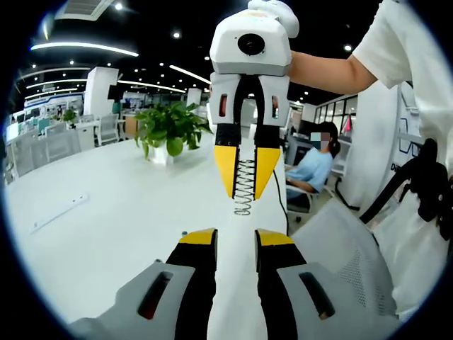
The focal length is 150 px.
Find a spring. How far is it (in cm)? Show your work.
Pixel: (245, 166)
Endpoints: (235, 187), (252, 188)
Span in pixels = sqrt((252 - 235)^2 + (188 - 187)^2) = 17 px
Real span: about 1.5 cm
Distance from the camera = focal length * real span / span in pixels = 150 * 1.5 / 17 = 13.2 cm
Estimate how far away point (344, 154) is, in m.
1.941
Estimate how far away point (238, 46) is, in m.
0.092
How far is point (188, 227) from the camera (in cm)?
33.1
